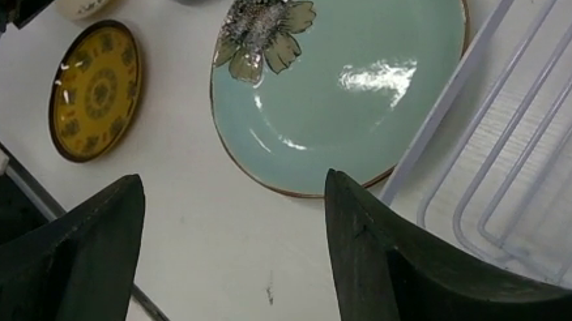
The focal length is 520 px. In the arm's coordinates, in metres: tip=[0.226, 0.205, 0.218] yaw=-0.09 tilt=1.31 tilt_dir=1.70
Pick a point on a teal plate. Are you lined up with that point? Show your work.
Teal plate: pixel (341, 55)
Where the gripper would land if it went straight down: (458, 243)
Gap right in the picture ≈ -0.059 m
Gap up in the picture ≈ 0.135 m
Picture right, in the arm's axes = (cos(yaw), sin(yaw)) = (cos(-0.09), sin(-0.09)) = (0.996, -0.090)
Picture up, in the arm's axes = (-sin(yaw), cos(yaw)) = (0.090, 0.996)
Move = gap right × picture right + gap up × picture up = -0.059 × (0.996, -0.090) + 0.135 × (0.090, 0.996) = (-0.047, 0.140) m
New position = tip + move = (0.226, 0.205) + (-0.047, 0.140) = (0.179, 0.345) m
Length of the move = √((-0.047)² + 0.140²) = 0.148 m
Lined up (within 0.02 m)? 0.148 ≥ 0.02, so no
